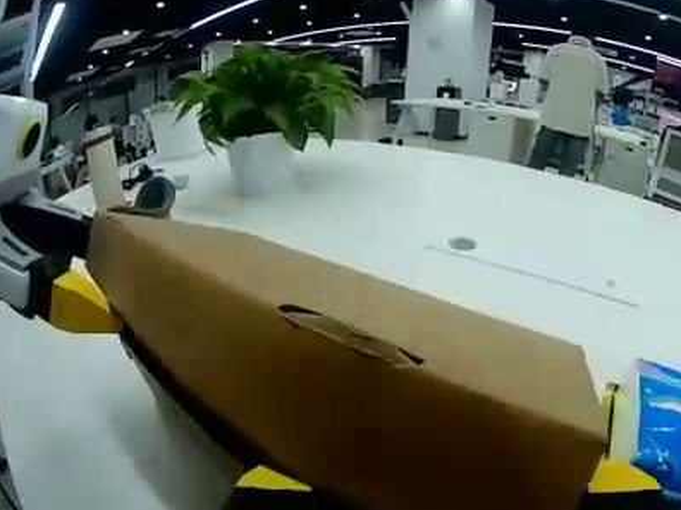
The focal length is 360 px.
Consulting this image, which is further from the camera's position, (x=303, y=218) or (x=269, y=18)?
(x=269, y=18)

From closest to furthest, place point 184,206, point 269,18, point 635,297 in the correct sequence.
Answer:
1. point 635,297
2. point 184,206
3. point 269,18

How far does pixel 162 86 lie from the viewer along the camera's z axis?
591.3 centimetres

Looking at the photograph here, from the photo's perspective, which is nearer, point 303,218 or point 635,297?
point 635,297

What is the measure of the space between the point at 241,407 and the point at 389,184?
69.5 cm

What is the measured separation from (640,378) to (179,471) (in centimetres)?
34.1

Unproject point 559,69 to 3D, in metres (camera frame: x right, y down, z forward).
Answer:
(1.384, -1.352, 1.924)

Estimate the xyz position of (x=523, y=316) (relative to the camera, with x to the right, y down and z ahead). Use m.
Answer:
(0.187, 0.063, 0.334)

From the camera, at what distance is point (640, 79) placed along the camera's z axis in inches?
149.91

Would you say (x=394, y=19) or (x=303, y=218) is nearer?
(x=303, y=218)

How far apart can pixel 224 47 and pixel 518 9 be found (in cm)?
547.2

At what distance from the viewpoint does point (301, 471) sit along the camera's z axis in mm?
75

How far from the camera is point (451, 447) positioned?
2.29 inches

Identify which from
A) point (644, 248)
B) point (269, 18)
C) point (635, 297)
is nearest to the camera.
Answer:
point (635, 297)

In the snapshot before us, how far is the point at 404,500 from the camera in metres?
0.060

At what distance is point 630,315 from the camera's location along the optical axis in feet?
1.027

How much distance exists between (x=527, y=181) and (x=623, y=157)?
2.296m

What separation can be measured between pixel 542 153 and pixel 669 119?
48.64 inches

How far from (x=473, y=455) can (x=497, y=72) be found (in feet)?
21.054

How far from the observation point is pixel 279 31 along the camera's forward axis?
239.64 inches

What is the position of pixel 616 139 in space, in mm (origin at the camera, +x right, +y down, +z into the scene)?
(2075, -1007, 2144)

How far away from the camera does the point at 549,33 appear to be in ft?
15.295

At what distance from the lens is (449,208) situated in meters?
0.607
